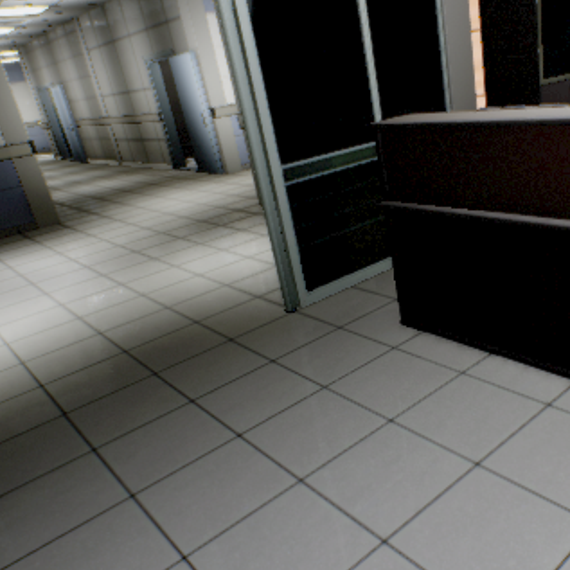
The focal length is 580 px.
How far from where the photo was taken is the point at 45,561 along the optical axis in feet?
7.43

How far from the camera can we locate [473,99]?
15.0 feet

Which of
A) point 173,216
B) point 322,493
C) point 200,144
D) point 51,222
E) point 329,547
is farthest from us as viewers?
point 200,144

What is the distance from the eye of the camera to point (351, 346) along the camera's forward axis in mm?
3334

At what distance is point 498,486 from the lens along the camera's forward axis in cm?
200

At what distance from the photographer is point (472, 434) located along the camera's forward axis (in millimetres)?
2314

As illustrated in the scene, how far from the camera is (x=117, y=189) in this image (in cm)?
1129

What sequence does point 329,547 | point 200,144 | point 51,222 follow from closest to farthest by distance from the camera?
1. point 329,547
2. point 51,222
3. point 200,144

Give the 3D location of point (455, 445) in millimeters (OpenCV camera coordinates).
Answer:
(712, 666, 2275)

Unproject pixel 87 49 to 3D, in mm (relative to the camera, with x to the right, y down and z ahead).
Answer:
(-4313, -5331, 14343)

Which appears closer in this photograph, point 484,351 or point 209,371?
point 484,351

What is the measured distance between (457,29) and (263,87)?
1.80 meters

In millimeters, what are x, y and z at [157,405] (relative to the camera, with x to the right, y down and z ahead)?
(-639, 641, 3192)

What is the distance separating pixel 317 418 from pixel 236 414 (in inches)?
17.2

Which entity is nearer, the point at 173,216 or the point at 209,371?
the point at 209,371

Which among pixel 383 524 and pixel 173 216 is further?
pixel 173 216

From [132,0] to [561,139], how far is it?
11137 millimetres

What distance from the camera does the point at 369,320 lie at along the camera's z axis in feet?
11.8

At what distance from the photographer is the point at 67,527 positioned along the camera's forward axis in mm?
2420

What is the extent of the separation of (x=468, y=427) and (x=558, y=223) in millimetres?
944

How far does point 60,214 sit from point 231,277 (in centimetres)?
559

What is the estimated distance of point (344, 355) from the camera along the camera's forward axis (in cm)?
325

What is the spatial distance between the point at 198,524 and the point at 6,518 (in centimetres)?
87
